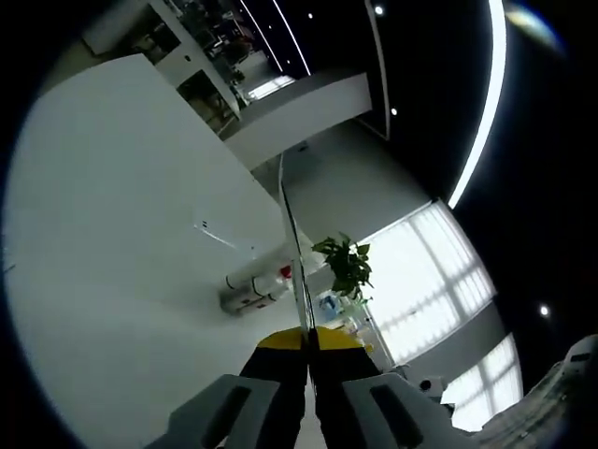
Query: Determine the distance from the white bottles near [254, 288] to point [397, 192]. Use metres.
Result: 2.844 m
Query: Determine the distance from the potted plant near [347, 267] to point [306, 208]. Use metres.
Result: 1.968 m
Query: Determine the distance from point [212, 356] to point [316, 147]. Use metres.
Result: 3.583 m
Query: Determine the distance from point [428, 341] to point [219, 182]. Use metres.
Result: 2.683 m
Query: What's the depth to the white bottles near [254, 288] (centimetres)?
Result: 29.7 cm
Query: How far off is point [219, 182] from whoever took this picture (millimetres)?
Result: 561 mm
